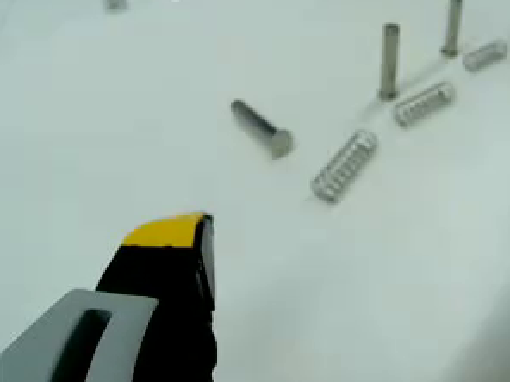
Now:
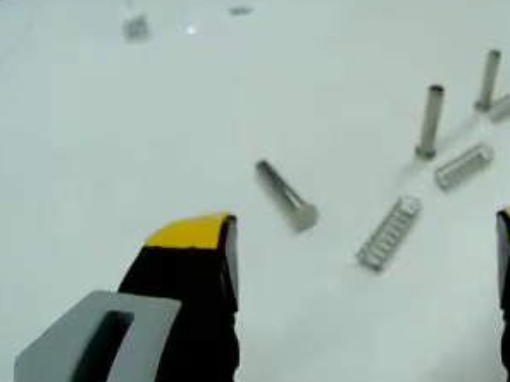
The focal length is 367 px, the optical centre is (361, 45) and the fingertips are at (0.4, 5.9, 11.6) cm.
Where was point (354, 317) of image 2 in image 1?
[309, 247]
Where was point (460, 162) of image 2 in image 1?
[419, 99]
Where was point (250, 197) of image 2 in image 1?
[228, 135]
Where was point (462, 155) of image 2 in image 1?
[422, 93]
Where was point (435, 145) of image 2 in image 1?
[396, 86]
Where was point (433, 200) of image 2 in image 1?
[392, 136]
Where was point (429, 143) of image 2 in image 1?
[391, 85]
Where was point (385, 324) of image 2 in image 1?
[340, 254]
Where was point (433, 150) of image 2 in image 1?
[394, 91]
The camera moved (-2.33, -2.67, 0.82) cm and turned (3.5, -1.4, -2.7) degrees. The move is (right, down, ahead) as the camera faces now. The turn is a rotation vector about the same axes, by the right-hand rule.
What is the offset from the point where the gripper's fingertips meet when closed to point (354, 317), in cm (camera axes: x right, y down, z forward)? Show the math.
In image 1: (309, 247)
Lens distortion: too large to triangulate
Depth by eye ≈ 14.6 cm
Right of the camera ≈ -0.4 cm
Down from the camera ≈ 13.6 cm
Offset = (right, down, depth) − fingertips = (-0.4, 13.6, 14.6) − (0.4, 5.9, 11.6) = (-0.8, 7.7, 3.0) cm
Between the fingers? no
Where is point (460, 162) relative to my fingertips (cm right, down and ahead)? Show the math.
In image 1: (419, 99)
Lens distortion: too large to triangulate
Depth by eye ≈ 25.1 cm
Right of the camera ≈ 7.2 cm
Down from the camera ≈ 8.6 cm
Offset = (right, down, depth) − fingertips = (7.2, 8.6, 25.1) − (0.4, 5.9, 11.6) = (6.8, 2.7, 13.5) cm
Between the fingers? no
